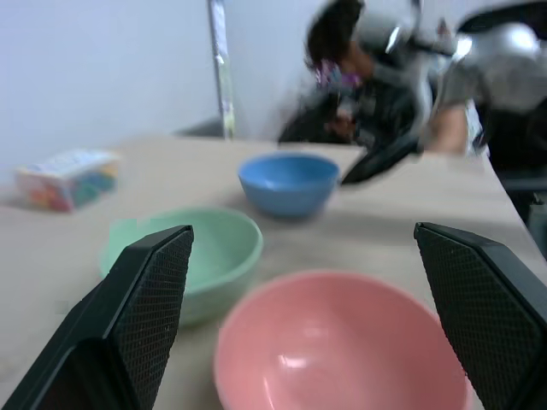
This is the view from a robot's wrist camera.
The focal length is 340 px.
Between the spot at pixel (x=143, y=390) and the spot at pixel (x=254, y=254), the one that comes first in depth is the spot at pixel (x=143, y=390).
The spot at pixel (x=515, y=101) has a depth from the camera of 32.7 centimetres.
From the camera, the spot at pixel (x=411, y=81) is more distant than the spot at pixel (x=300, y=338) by 4.0 centimetres.
